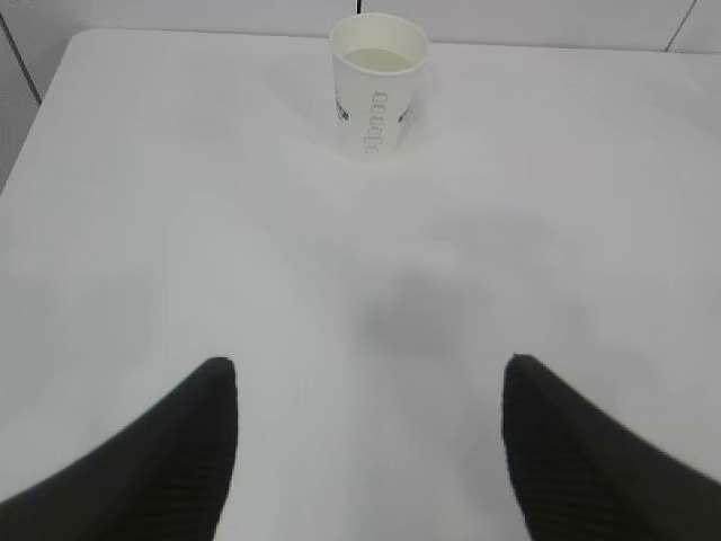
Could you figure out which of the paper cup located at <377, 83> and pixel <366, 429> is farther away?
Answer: I think the paper cup located at <377, 83>.
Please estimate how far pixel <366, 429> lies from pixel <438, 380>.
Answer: Approximately 2.1 inches.
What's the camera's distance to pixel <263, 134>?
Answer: It's about 18.1 inches away.
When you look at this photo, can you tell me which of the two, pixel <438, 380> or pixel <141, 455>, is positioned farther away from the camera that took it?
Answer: The farther one is pixel <438, 380>.
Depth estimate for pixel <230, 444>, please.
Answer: It's about 4.4 inches away.
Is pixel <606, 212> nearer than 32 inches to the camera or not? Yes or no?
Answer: yes
